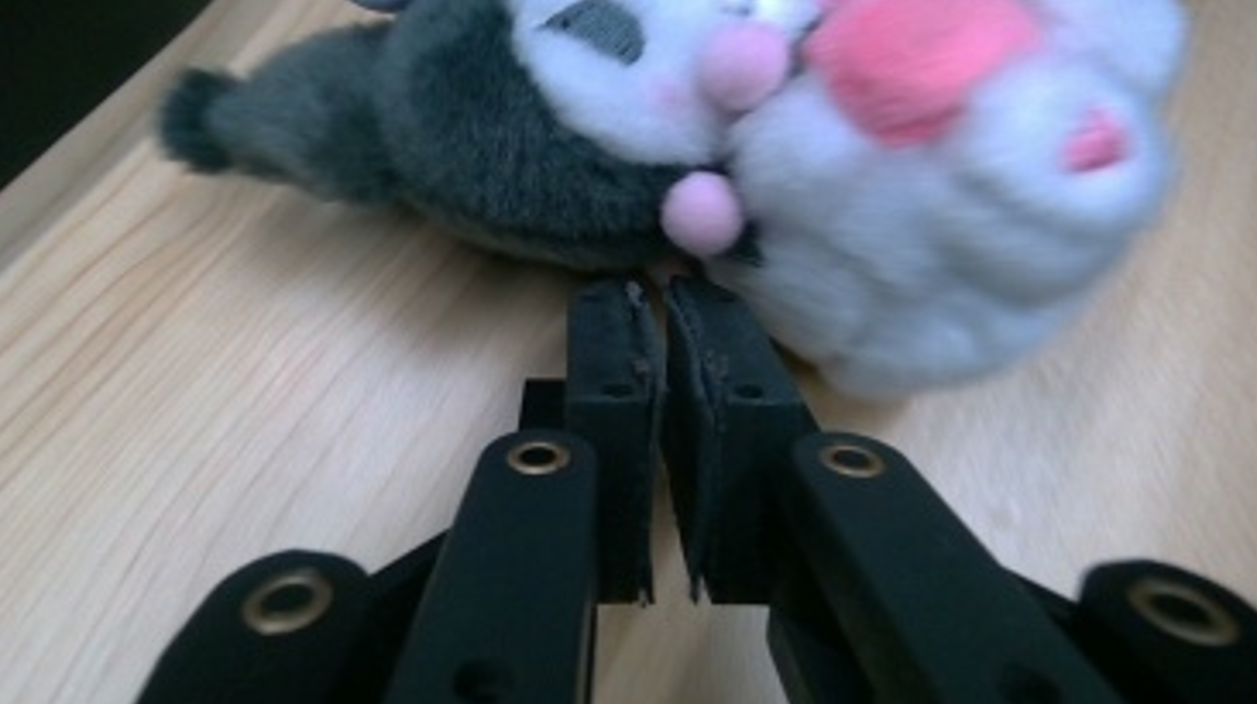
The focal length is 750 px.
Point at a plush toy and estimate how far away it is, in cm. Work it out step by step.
Position in the image: (953, 166)
Edge pixels: (800, 50), (1111, 265)
Apparent size = √((1111 − 800)² + (265 − 50)²) = 378 px
Actual size ≈ 4.4 cm
Depth = focal length × actual size / apparent size = 750 × 4.4 / 378 = 8.7 cm
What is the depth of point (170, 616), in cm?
10.6
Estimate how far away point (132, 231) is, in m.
0.135
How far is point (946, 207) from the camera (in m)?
0.086
